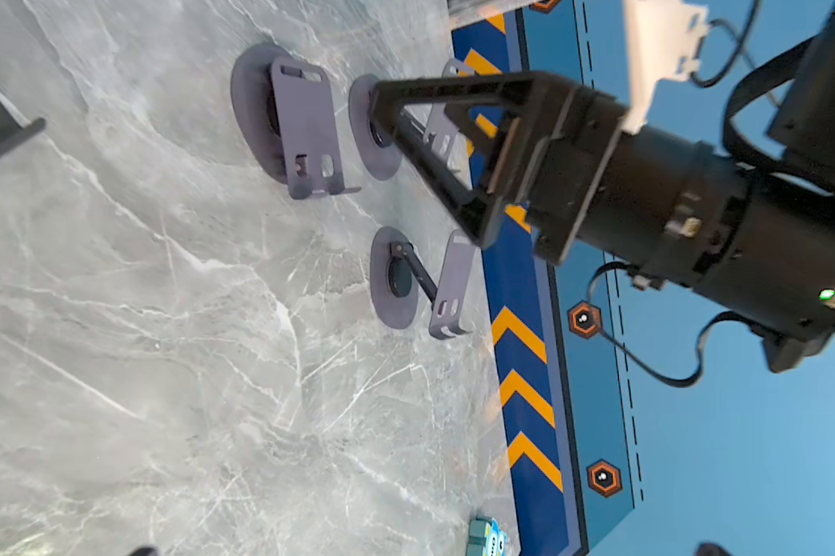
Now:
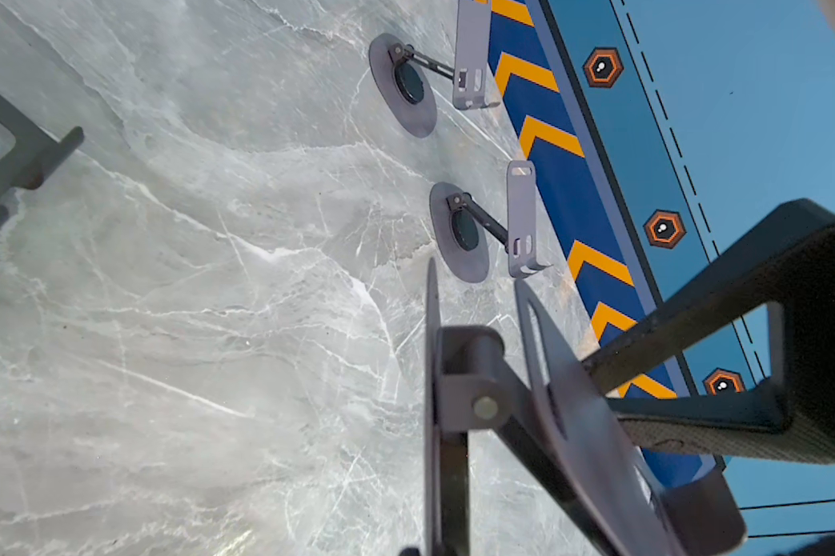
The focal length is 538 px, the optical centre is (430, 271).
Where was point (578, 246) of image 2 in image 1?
[506, 313]
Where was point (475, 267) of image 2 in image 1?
[401, 314]
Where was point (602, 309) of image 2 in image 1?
[514, 377]
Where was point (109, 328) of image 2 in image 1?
[21, 305]
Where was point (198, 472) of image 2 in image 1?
[74, 462]
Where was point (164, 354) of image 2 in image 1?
[70, 340]
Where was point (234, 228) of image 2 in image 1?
[174, 232]
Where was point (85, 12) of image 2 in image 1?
out of view
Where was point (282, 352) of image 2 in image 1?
[188, 360]
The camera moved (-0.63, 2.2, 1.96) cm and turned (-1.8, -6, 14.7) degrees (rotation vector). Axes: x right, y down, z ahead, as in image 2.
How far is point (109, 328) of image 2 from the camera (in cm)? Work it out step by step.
Match in image 1: (21, 305)
Lens distortion: small
Corrected for the turn = (21, 305) rotated by (1.8, 6, -14.7) degrees = (122, 375)
Parallax in y = 375 - 328 = 47 px
Pixels from centre = 375 - 271 = 104 px
Depth = (focal length * move down - pixels from centre * move ahead) / parallax = (538 * 2.2 - 104 * 1.96) / 47 = (1183.6 - 203.84) / 47 = 979.76 / 47 = 20.8 cm
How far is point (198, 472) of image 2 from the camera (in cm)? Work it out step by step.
Match in image 1: (74, 462)
Lens distortion: small, but non-square pixels can throw off triangulation
Depth by eye ~ 21.2 cm
